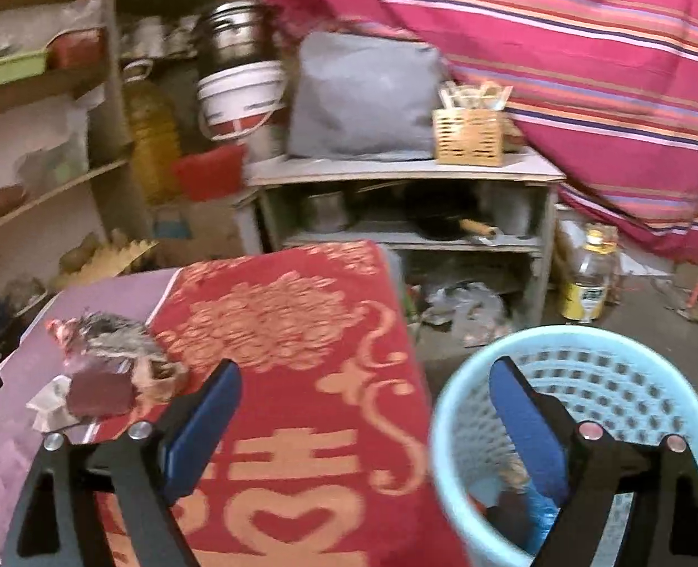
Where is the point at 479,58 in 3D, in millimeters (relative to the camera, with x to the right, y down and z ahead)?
(384, -665, 804)

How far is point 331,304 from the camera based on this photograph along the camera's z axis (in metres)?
0.413

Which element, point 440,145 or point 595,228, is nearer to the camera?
point 440,145

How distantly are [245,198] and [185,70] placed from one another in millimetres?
679

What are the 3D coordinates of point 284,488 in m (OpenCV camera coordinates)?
(-0.048, 0.151, 0.216)

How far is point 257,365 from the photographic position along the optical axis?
33.9 centimetres

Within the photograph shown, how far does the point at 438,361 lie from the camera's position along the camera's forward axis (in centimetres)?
95.5

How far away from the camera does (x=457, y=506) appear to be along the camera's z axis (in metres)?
0.169

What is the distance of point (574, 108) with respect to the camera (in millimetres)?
787

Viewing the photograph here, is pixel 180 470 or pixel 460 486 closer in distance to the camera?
pixel 180 470

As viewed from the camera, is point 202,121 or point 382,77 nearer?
point 382,77

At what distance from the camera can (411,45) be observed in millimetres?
666

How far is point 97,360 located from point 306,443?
277mm

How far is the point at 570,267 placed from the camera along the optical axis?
0.922 meters

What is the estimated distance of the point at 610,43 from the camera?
632mm

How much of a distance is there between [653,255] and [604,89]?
73.2 cm

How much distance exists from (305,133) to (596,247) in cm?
95.1

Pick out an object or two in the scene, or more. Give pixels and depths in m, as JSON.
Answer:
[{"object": "red cloth", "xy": [306, 455], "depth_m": 0.241}, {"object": "light-blue plastic basket", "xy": [641, 383], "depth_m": 0.237}]
